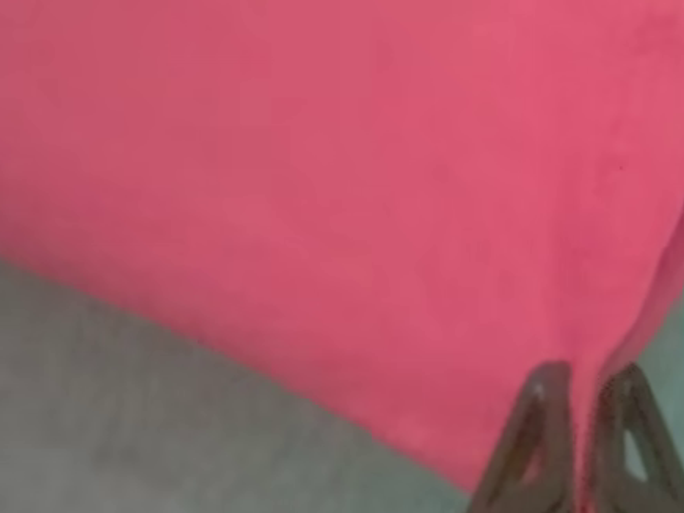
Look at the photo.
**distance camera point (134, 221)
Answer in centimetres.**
14.9 cm

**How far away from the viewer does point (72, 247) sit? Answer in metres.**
0.150 m

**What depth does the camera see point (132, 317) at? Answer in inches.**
6.4 in

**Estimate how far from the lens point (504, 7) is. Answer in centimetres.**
15.9 cm

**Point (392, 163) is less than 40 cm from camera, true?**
yes

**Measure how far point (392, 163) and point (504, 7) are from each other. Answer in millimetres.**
42 mm

